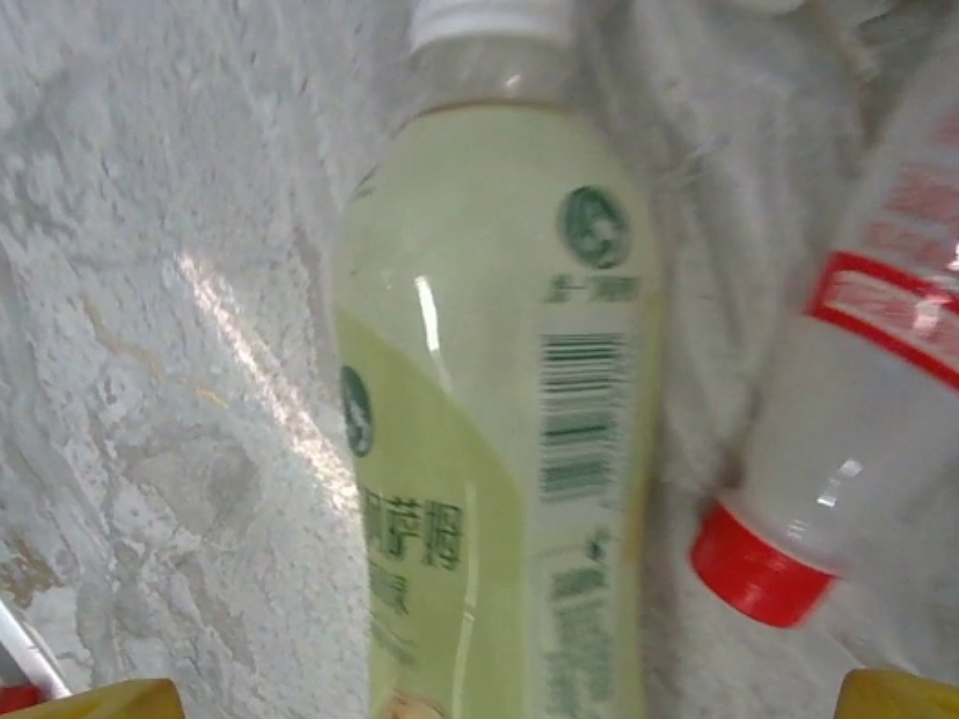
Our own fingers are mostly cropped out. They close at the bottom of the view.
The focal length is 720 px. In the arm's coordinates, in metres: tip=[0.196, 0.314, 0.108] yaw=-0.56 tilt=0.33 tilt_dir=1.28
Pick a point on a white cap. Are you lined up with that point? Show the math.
White cap: pixel (531, 26)
Going straight down, the gripper lands at: (526, 622)
Error right in the picture ≈ 0.003 m
Error up in the picture ≈ 0.101 m
Picture right, in the arm's axes = (cos(yaw), sin(yaw)) = (cos(-0.56), sin(-0.56)) = (0.847, -0.531)
Picture up, in the arm's axes = (-sin(yaw), cos(yaw)) = (0.531, 0.847)
Move = error right × picture right + error up × picture up = 0.003 × (0.847, -0.531) + 0.101 × (0.531, 0.847) = (0.056, 0.084) m
Goal = tip + move = (0.196, 0.314) + (0.056, 0.084) = (0.252, 0.398) m
Length of the move = √(0.056² + 0.084²) = 0.101 m
Lined up (within 0.02 m)? 0.101 ≥ 0.02, so no
